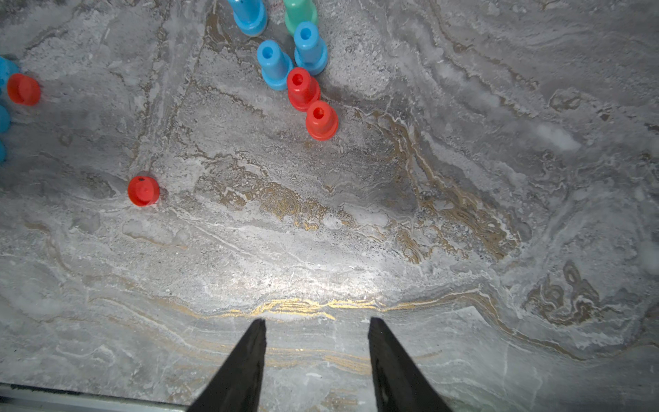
From the end effector fingertips to the red stamps seen at (321, 120) it is 12 cm.
